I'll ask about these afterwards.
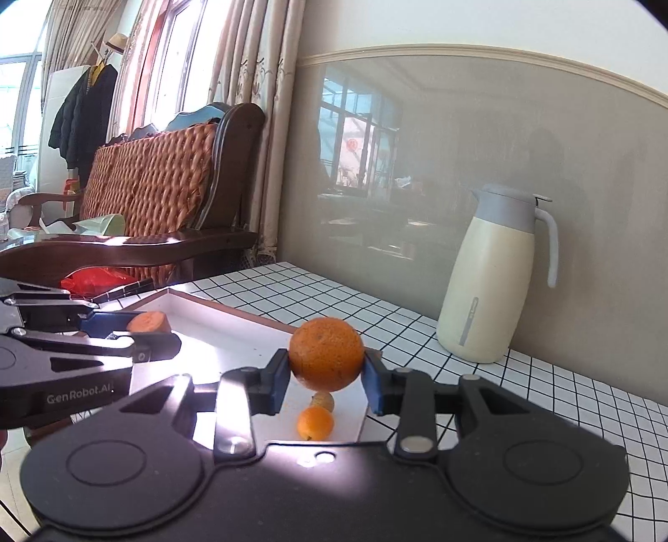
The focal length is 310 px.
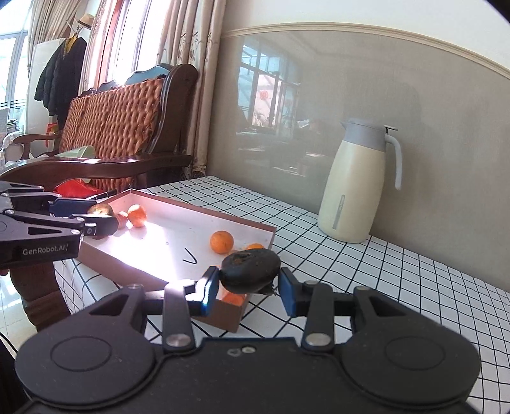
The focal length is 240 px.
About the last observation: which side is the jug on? right
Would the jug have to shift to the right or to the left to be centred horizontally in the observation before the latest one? left
